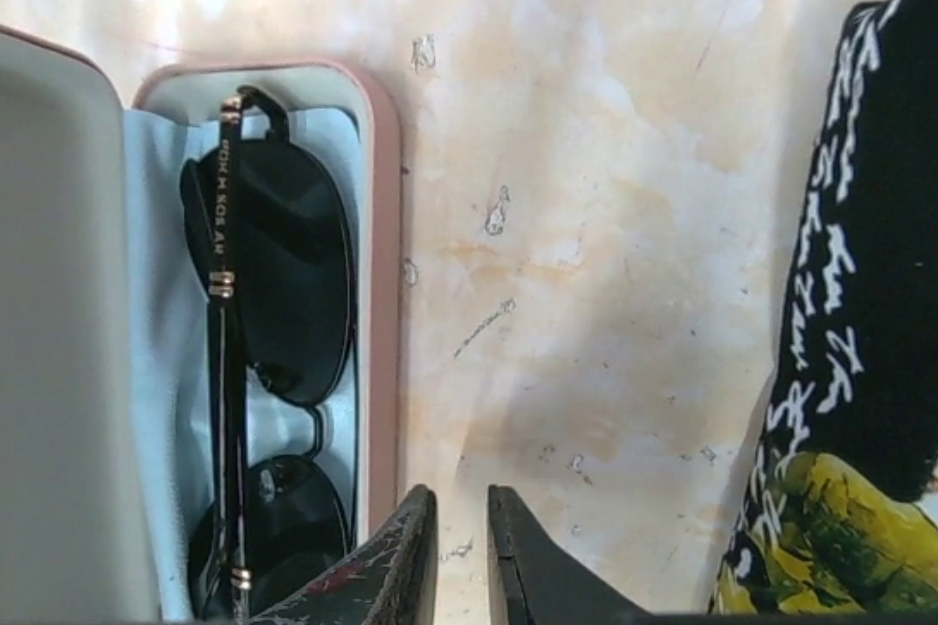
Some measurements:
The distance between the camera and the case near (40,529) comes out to 147 mm.
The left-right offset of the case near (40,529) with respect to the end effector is 93 mm left.
